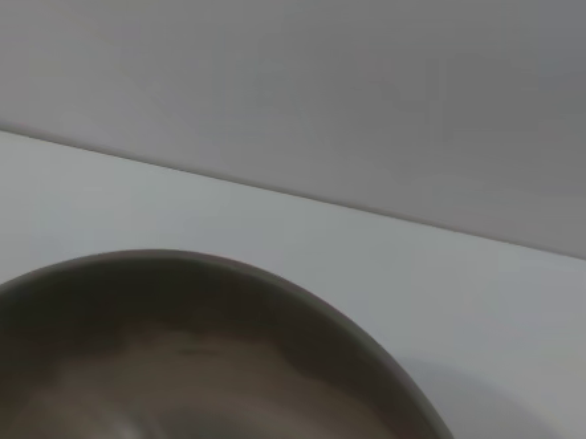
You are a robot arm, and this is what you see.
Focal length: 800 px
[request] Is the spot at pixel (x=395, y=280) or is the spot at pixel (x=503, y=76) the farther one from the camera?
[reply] spot at pixel (x=395, y=280)
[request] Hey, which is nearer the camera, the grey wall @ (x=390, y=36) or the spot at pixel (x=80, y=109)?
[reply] grey wall @ (x=390, y=36)
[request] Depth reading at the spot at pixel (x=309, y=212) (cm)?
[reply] 43.7
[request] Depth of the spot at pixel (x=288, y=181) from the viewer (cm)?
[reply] 44.8
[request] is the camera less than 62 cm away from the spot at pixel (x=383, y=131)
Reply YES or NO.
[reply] YES
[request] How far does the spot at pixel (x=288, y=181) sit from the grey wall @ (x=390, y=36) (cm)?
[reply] 12.5
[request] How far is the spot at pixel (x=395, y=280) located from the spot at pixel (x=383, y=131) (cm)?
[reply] 7.3
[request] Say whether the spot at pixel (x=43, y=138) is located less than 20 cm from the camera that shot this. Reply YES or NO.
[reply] NO
